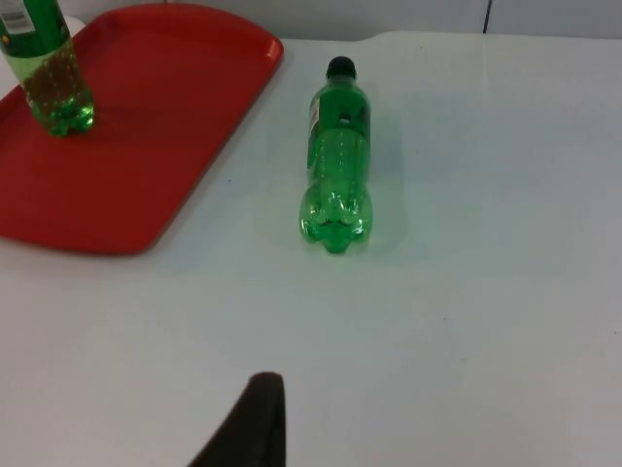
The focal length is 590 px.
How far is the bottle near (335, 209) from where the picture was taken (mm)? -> 475 mm
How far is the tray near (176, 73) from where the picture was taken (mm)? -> 689 mm
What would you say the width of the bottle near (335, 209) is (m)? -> 0.055 m
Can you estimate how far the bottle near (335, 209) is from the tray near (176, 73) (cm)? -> 32.5 cm
